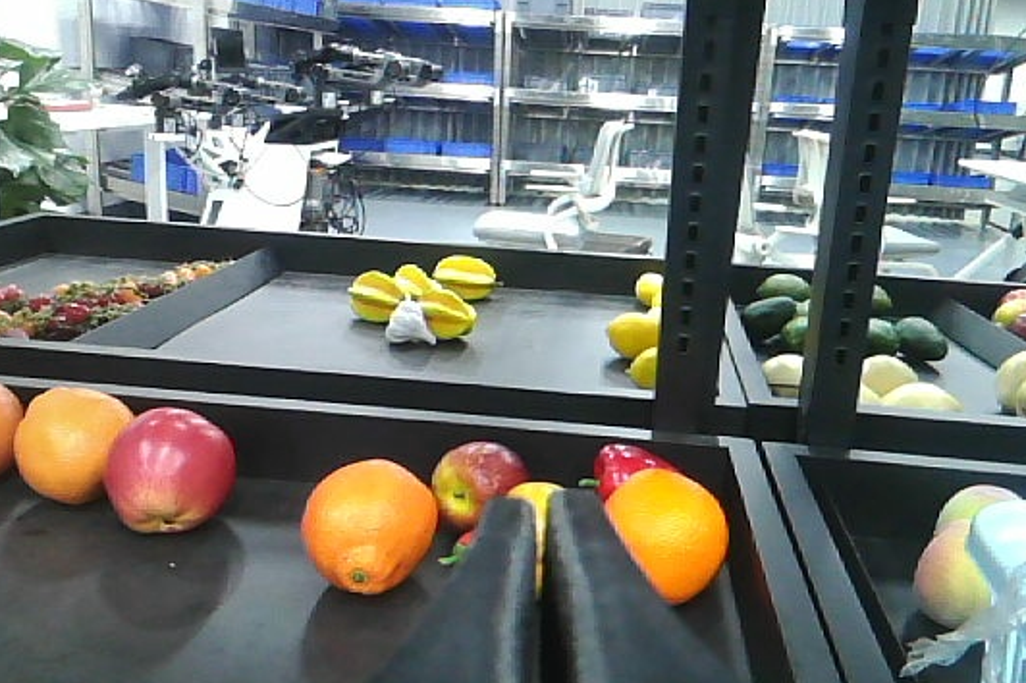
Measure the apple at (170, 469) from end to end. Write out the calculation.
Real span ≈ 9.4 cm
Opposite edges: (170, 408), (170, 531)
Span in the image = 531 - 408 = 123 px
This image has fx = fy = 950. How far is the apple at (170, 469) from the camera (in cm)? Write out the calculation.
Depth = focal length × real span / span in the image = 950 × 9.4 / 123 = 72.6 cm
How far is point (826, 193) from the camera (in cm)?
79.6
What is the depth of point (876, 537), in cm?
81.1
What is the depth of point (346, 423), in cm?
84.3
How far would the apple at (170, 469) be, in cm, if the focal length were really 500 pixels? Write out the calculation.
Depth = focal length × real span / span in the image = 500 × 9.4 / 123 = 38.2 cm
